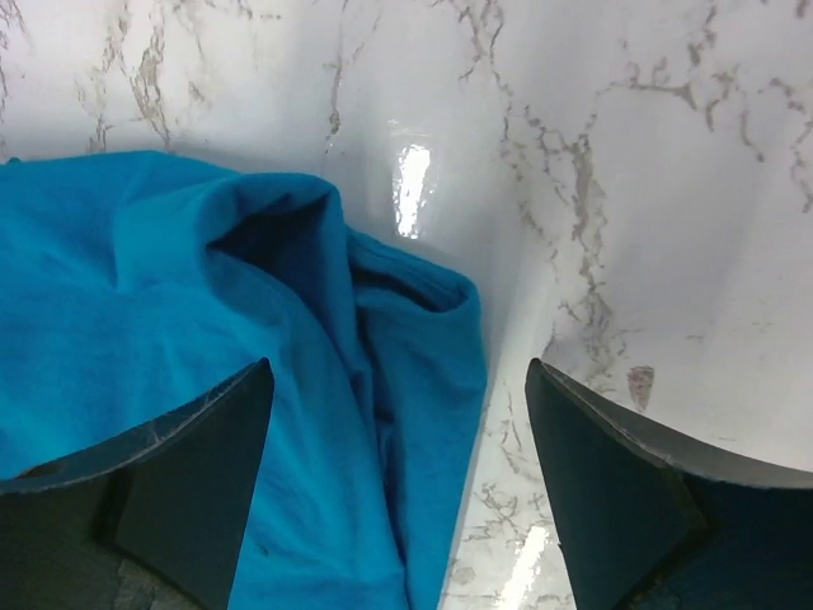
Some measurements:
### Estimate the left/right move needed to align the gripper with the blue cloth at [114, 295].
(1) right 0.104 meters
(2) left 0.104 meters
2

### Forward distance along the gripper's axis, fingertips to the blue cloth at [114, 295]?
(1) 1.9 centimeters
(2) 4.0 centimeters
2

